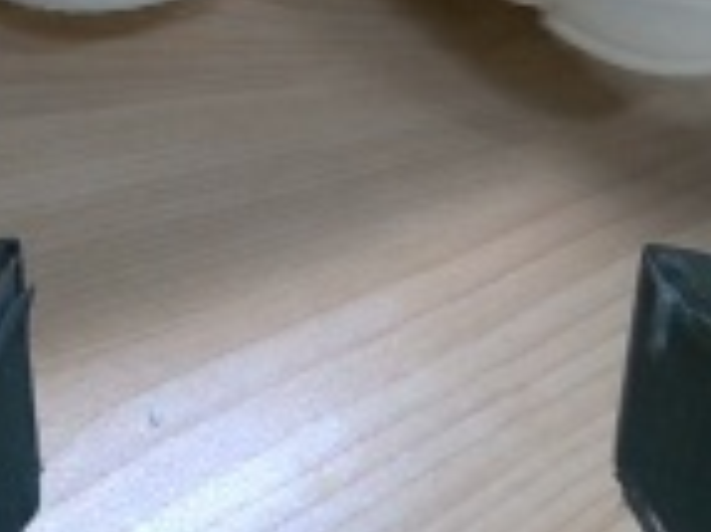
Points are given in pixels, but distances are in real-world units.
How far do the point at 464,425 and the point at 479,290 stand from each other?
4.3 cm

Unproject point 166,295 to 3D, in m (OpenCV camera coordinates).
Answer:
(-0.041, 0.007, 0.228)

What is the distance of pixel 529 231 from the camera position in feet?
0.968

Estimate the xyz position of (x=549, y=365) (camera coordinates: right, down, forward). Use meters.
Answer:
(0.046, 0.024, 0.262)

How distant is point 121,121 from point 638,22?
138mm

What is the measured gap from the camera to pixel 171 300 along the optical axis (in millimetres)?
228

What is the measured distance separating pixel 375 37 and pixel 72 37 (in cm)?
9.6

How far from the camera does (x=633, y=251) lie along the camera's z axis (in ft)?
1.010

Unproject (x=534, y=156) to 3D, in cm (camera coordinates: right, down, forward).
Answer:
(5.1, -3.1, 32.0)

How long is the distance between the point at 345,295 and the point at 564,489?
0.065 metres

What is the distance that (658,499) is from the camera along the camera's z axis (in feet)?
0.354

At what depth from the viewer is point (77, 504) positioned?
0.614 feet

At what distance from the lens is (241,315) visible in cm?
23.3

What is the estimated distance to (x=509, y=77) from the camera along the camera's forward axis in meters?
0.345

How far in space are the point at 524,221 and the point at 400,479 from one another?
0.333 ft

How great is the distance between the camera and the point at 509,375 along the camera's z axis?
10.00 inches

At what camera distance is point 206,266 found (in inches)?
9.40
